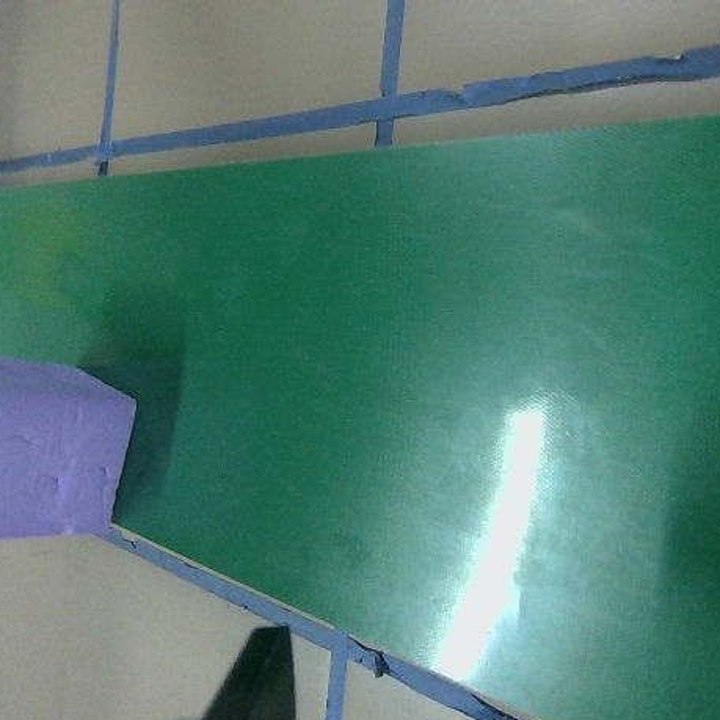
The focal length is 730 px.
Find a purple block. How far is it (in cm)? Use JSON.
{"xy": [40, 432], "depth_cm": 27.2}
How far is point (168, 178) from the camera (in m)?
0.291
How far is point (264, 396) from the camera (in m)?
0.255
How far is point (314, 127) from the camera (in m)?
0.339
